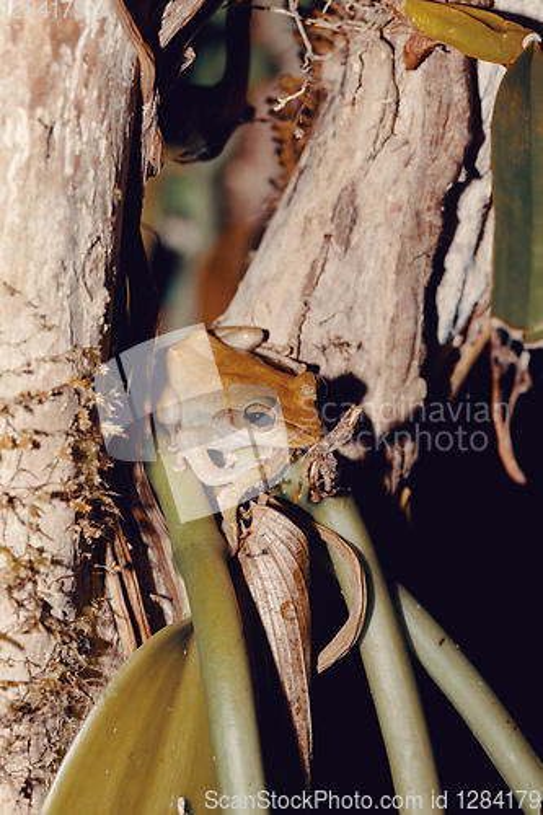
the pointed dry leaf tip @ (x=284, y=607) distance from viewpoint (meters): 0.17
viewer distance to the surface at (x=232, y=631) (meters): 0.16
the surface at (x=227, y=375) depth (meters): 0.19
